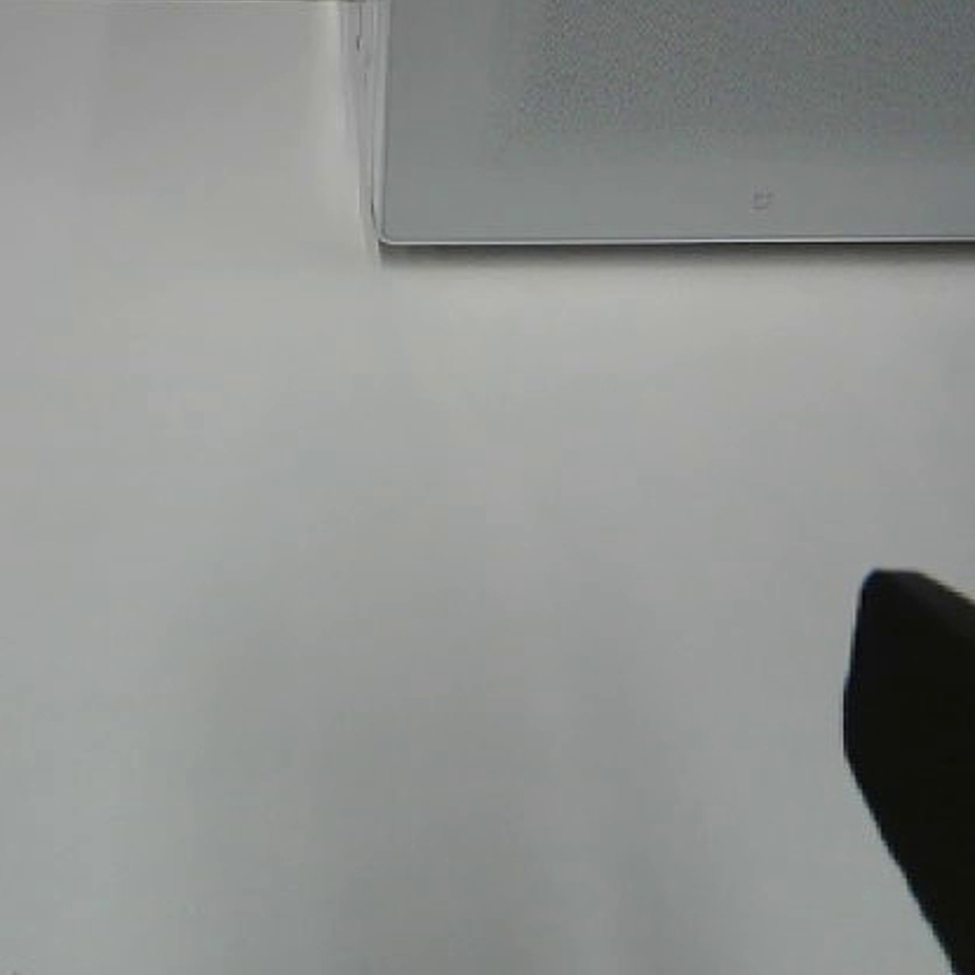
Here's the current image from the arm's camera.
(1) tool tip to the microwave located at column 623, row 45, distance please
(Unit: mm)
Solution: Looks like 339 millimeters.
